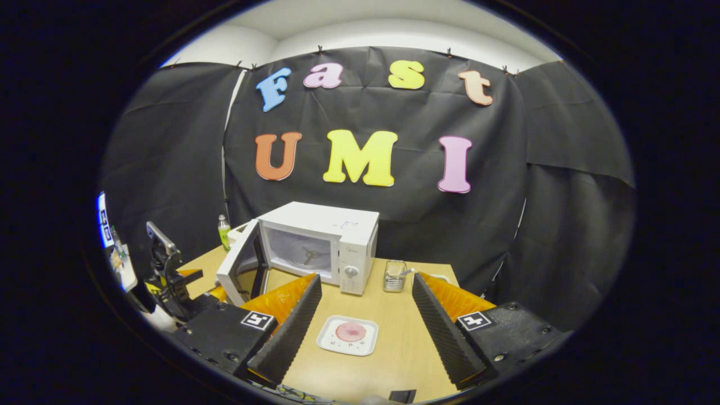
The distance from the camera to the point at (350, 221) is 62.5 centimetres.
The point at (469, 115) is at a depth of 65.5 centimetres.
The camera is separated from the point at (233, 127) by 72.1 centimetres.
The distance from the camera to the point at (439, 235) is 84.5 centimetres.
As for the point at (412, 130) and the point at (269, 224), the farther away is the point at (412, 130).
